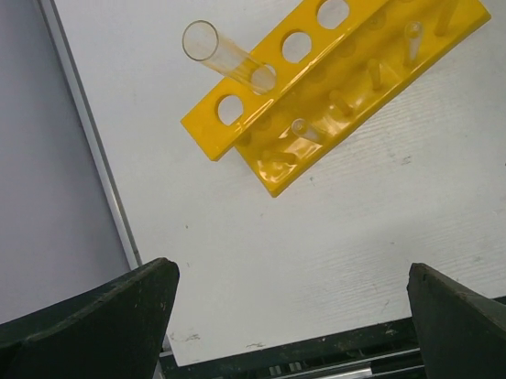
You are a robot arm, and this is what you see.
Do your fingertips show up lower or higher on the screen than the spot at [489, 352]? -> higher
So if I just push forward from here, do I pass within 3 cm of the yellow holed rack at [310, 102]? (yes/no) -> no
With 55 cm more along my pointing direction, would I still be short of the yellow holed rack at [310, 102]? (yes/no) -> no
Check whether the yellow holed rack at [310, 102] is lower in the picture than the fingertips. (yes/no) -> no
